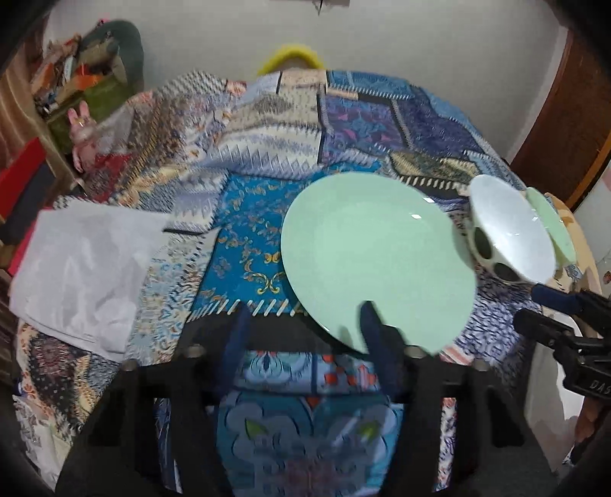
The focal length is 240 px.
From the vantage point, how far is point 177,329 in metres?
0.183

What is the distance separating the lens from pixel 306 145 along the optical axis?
367mm

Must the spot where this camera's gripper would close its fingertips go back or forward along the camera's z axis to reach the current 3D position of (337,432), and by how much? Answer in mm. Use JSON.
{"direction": "back", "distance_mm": 21}

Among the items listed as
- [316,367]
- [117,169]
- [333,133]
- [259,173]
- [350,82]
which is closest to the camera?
[316,367]

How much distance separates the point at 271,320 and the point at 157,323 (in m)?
0.137

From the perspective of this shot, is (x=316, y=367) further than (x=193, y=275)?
No

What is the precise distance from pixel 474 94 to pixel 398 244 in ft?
5.795

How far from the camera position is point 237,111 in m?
0.471

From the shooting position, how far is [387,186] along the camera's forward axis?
8.73 inches

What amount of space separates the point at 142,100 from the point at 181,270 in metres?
0.577

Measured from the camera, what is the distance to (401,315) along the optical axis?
0.156 metres

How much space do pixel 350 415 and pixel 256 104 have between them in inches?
21.83

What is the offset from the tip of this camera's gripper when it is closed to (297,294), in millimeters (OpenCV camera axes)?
(-5, -6, 14)

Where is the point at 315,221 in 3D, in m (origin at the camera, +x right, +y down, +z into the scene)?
(0.008, -0.021, 0.190)

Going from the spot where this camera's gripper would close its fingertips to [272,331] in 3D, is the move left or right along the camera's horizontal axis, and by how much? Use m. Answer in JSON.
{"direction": "left", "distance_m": 0.023}

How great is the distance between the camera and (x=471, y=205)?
0.177 m

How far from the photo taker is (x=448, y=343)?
0.136 m

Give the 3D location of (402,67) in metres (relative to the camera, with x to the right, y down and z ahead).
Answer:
(0.562, -1.046, 0.987)

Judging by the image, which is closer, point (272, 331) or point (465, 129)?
point (272, 331)

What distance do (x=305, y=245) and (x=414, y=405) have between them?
0.136 meters

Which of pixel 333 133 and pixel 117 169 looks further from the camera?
pixel 117 169

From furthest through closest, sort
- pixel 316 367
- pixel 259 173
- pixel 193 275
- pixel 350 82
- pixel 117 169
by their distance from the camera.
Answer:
pixel 350 82
pixel 117 169
pixel 259 173
pixel 193 275
pixel 316 367

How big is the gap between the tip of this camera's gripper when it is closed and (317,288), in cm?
2.7

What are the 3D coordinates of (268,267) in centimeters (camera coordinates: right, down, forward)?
(-2.9, 1.6, 18.2)

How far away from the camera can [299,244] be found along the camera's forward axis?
17.1cm

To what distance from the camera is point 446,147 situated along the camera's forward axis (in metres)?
0.403

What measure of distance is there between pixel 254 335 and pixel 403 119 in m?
0.556
